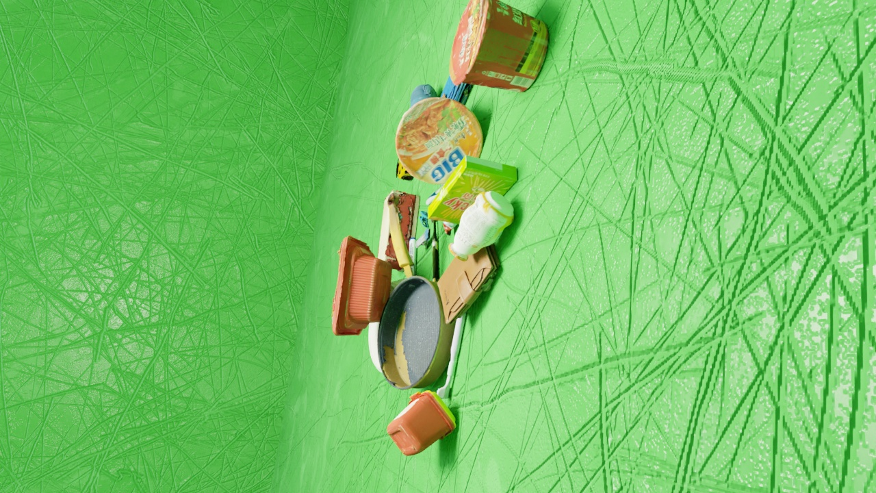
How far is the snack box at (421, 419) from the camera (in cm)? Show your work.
Opposite edges: (393, 442), (446, 405)
Real size parallel to the image plane ≈ 10.0 cm
Size in pixels = √((446 − 393)² + (442 − 405)²) = 65 px
Focal length ≈ 630 px
Depth = focal length × real size / size in pixels = 630 × 10.0 / 65 = 96.9 cm
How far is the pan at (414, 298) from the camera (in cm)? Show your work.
Opposite edges: (396, 197), (382, 374)
Real size parallel to the image plane ≈ 31.7 cm
Size in pixels = √((396 − 382)² + (374 − 197)²) = 178 px
Depth = focal length × real size / size in pixels = 630 × 31.7 / 178 = 112.2 cm
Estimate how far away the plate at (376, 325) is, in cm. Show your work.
Opposite edges: (398, 279), (377, 371)
Real size parallel to the image plane ≈ 19.0 cm
Size in pixels = √((398 − 377)² + (371 − 279)²) = 94 px
Depth = focal length × real size / size in pixels = 630 × 19.0 / 94 = 127.3 cm
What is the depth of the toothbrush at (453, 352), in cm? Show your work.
Opposite edges: (464, 315), (441, 398)
Real size parallel to the image plane ≈ 13.9 cm
Size in pixels = √((464 − 441)² + (398 − 315)²) = 86 px
Depth = focal length × real size / size in pixels = 630 × 13.9 / 86 = 101.8 cm
